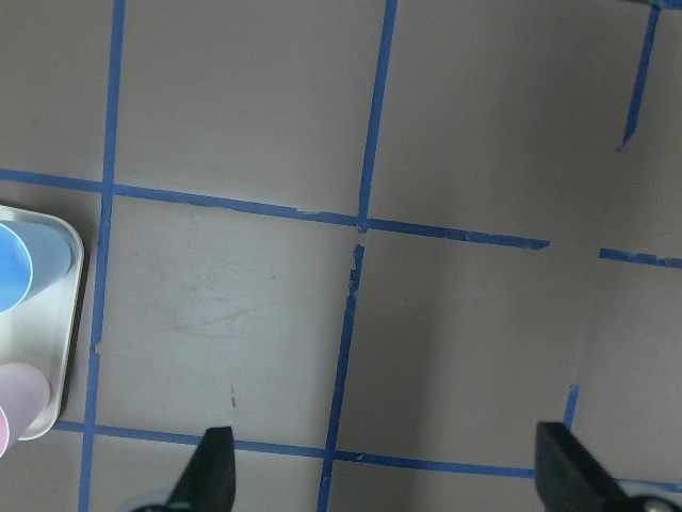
Q: How far apart, point to point, are pixel [133, 425] and pixel [35, 234] in millimeters?
A: ~210mm
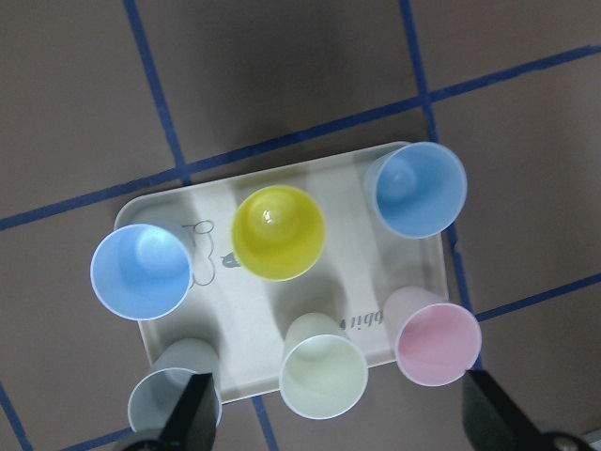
Q: How far apart, point to point, are pixel [260, 18] and pixel [270, 81] in millimeters?
A: ~55mm
